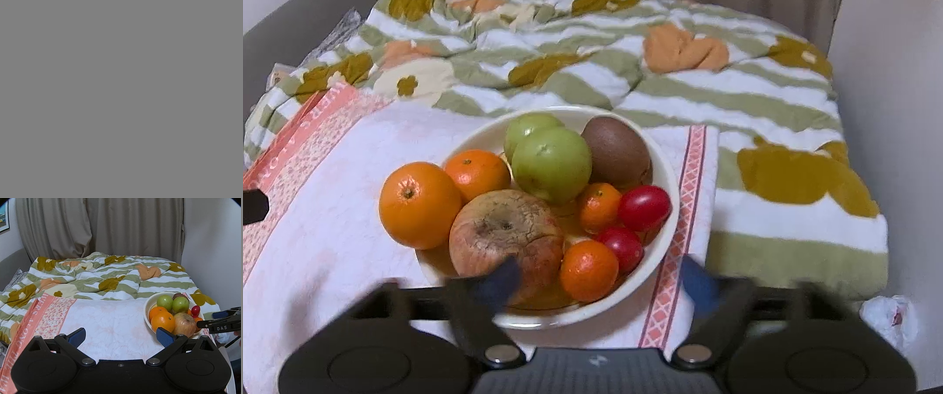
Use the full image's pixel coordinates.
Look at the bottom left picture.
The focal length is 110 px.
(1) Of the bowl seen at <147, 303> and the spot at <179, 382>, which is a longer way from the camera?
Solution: the bowl seen at <147, 303>
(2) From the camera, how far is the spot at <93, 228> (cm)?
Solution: about 107.3 centimetres
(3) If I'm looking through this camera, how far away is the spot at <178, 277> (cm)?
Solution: about 83.4 centimetres
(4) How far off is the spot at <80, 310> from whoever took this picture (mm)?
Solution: about 374 millimetres
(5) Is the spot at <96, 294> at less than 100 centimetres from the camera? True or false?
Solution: true
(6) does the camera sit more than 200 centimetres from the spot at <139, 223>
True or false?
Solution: false
